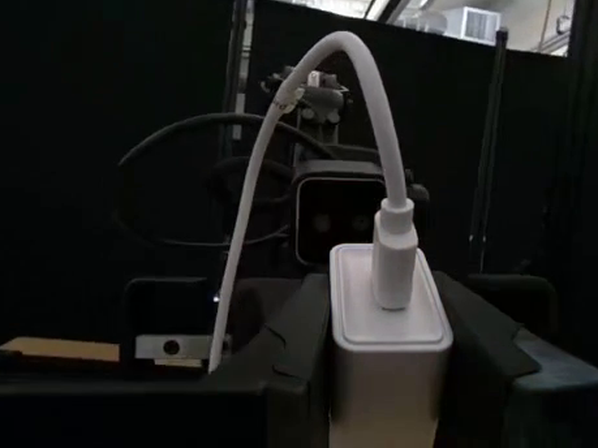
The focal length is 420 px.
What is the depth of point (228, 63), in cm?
112.5
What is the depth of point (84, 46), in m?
1.058
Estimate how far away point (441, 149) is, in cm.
129.3
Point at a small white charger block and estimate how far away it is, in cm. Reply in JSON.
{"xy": [394, 343], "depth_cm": 7.8}
